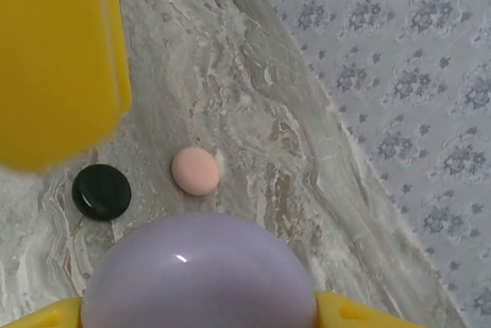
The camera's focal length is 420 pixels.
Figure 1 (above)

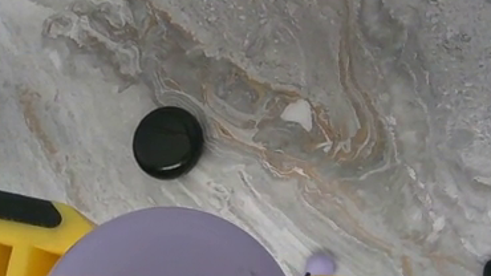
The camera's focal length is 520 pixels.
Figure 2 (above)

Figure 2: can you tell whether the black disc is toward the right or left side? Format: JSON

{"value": "left"}

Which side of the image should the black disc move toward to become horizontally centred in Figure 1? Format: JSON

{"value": "right"}

